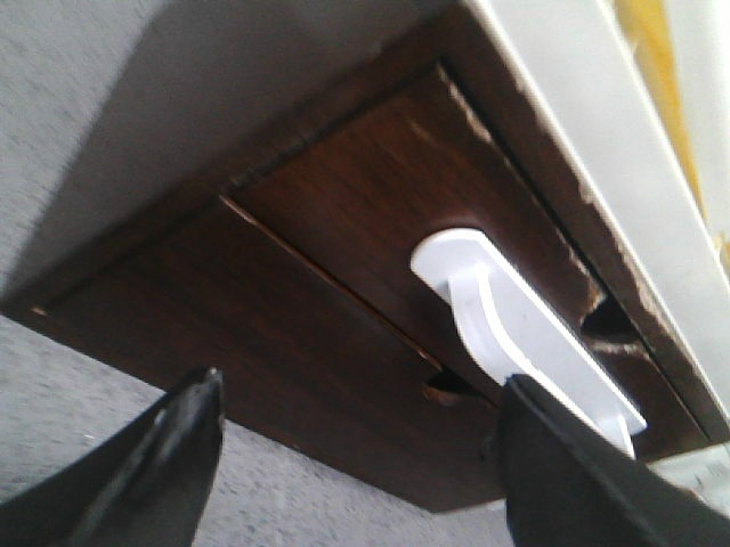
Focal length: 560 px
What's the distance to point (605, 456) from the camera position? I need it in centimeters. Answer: About 8.3 centimeters
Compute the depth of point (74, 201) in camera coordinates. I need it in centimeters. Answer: About 23.4 centimeters
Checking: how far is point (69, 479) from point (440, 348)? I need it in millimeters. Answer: About 191 millimeters
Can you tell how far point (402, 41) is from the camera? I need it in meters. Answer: About 0.145 meters
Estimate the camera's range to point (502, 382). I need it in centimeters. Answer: About 20.1 centimeters
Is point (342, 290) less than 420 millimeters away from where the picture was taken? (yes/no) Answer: Yes
